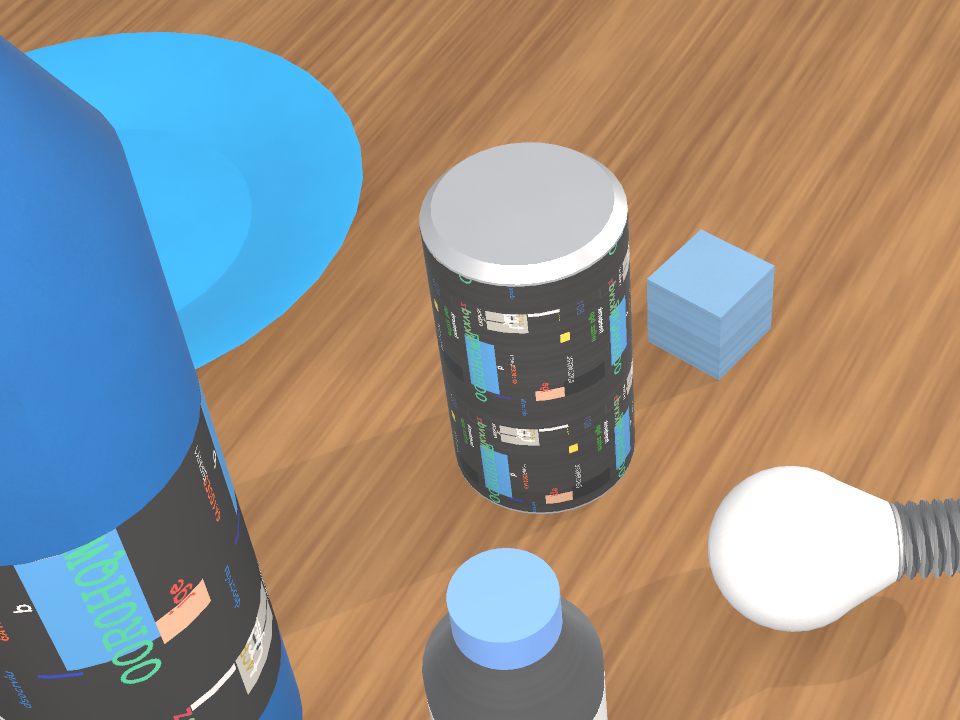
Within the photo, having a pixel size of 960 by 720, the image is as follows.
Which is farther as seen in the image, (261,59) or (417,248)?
(261,59)

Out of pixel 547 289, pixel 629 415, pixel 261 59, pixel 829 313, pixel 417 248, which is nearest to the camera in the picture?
pixel 547 289

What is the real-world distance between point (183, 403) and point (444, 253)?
0.124m

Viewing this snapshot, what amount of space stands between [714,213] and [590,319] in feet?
0.609

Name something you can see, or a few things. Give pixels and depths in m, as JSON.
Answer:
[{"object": "can", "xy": [533, 323], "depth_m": 0.499}, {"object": "block", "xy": [710, 303], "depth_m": 0.591}]

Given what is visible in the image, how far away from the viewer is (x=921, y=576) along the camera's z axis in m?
0.522

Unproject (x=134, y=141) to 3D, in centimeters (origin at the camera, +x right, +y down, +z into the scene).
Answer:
(-15.8, -10.0, 73.6)

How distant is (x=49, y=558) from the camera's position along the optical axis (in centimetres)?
38.5

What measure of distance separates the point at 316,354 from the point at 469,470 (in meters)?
0.099

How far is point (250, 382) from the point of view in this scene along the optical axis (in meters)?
0.632

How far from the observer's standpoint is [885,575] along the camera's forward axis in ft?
1.670

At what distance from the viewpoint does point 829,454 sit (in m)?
0.582

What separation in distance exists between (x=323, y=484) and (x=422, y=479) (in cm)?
3.7

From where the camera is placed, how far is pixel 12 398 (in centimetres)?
34.7

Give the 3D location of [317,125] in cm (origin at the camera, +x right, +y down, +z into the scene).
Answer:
(-7.2, -10.3, 71.0)

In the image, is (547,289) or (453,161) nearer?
(547,289)

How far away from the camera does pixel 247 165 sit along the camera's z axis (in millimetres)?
715

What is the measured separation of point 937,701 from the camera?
510 mm
